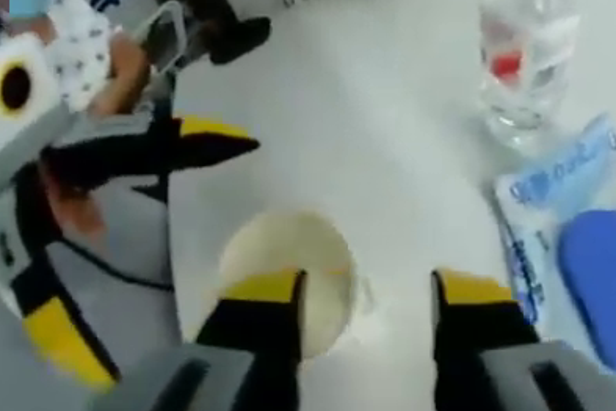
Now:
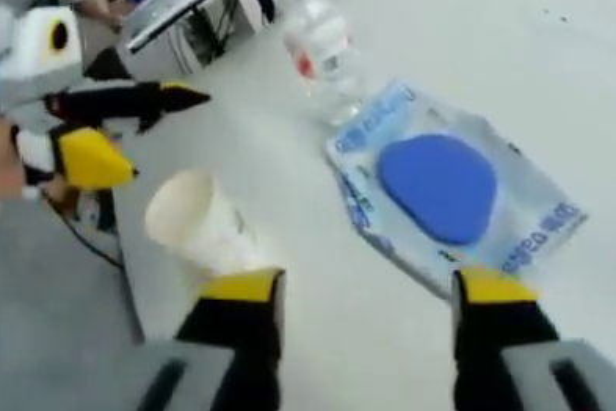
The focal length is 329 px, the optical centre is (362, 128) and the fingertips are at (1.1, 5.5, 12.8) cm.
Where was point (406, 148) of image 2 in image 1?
[599, 222]
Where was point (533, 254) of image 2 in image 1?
out of view
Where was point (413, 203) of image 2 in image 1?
[591, 306]
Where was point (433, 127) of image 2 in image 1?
out of view
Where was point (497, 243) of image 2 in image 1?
out of view
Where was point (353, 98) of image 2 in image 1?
[543, 121]
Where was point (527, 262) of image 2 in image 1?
out of view
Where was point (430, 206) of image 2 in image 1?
[609, 316]
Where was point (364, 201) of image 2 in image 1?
[538, 289]
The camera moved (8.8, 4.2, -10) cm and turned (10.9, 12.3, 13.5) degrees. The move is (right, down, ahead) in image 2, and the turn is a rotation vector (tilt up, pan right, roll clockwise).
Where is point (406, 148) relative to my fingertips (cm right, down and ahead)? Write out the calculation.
In image 1: (599, 222)
Lens distortion: too large to triangulate
Depth ≈ 27.3 cm
Right of the camera = (x - centre x) × depth / focal length = (406 - 362) × 27.3 / 329 = 3.7 cm
Down from the camera = (y - centre y) × depth / focal length = (148 - 128) × 27.3 / 329 = 1.7 cm
From the fingertips = (right, down, depth) - fingertips = (3.7, 1.7, 27.3) - (1.1, 5.5, 12.8) = (2.6, -3.8, 14.5) cm
Between the fingers? no
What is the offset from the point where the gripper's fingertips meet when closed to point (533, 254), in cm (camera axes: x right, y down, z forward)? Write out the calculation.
In image 1: out of view, so can't triangulate
Depth ≈ 16.8 cm
Right of the camera ≈ 10.3 cm
Down from the camera ≈ 7.6 cm
From the fingertips = (right, down, depth) - fingertips = (10.3, 7.6, 16.8) - (1.1, 5.5, 12.8) = (9.2, 2.1, 4.0) cm
Between the fingers? no
